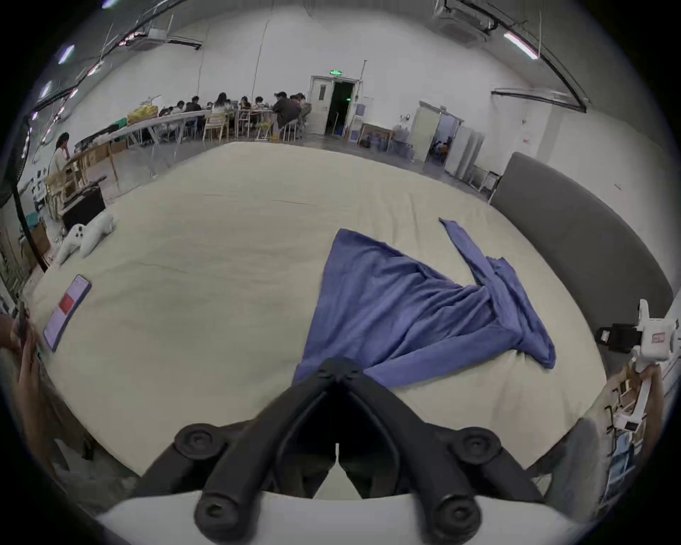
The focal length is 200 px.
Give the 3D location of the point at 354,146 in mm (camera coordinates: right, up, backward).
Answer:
(427, 3804, -5243)

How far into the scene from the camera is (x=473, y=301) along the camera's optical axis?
13.59 inches

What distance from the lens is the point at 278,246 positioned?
380 millimetres

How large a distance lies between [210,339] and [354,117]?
7.154m

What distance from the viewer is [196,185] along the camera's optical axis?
0.529 m

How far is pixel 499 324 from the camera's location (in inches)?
12.63

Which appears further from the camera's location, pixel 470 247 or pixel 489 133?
pixel 489 133

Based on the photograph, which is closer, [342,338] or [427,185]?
[342,338]

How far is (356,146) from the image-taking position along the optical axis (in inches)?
205.28

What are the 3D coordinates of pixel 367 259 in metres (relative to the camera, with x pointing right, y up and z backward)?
(0.053, 0.028, -0.393)

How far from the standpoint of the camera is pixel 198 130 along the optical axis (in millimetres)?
3549

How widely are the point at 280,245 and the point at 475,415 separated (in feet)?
1.482

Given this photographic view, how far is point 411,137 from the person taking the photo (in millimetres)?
5627

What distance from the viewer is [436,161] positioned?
6604mm

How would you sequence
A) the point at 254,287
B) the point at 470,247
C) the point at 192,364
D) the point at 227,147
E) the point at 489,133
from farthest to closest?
the point at 489,133
the point at 227,147
the point at 470,247
the point at 254,287
the point at 192,364

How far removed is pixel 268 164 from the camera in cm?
76.4

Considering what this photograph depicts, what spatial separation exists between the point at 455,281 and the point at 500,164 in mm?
9080

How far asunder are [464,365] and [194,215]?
2.118ft

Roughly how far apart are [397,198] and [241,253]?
1.964 ft

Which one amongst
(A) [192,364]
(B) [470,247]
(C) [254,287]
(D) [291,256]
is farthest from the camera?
(B) [470,247]

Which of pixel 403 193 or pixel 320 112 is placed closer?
pixel 403 193

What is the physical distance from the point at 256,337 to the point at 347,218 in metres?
0.376

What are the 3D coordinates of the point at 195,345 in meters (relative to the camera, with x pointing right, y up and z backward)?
(-0.188, -0.093, -0.207)
